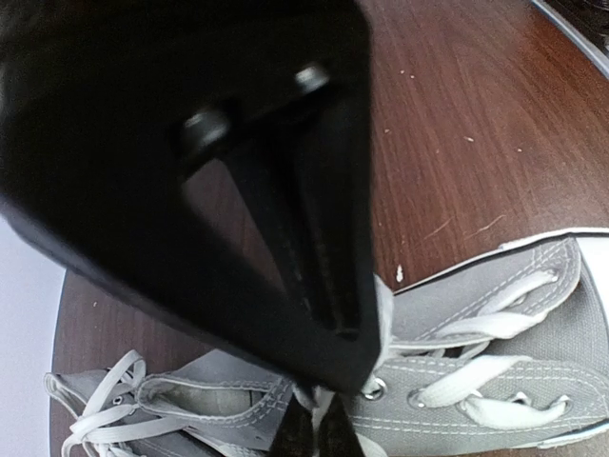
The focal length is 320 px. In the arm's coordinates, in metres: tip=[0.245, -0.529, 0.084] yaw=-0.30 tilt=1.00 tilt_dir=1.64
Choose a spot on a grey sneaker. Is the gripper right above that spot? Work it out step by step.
Grey sneaker: pixel (493, 362)
Going straight down, the gripper lands at: (382, 396)
Gap right in the picture ≈ 0.055 m
Gap up in the picture ≈ 0.009 m
Picture right, in the arm's axes = (cos(yaw), sin(yaw)) = (cos(-0.30), sin(-0.30)) = (0.955, -0.296)
Picture up, in the arm's axes = (-sin(yaw), cos(yaw)) = (0.296, 0.955)
Move = gap right · picture right + gap up · picture up = 0.055 · (0.955, -0.296) + 0.009 · (0.296, 0.955) = (0.055, -0.008) m
Goal = tip + move = (0.245, -0.529) + (0.055, -0.008) = (0.300, -0.537) m
Length of the move = √(0.055² + (-0.008)²) = 0.056 m
Lined up (within 0.02 m)? 0.056 ≥ 0.02, so no
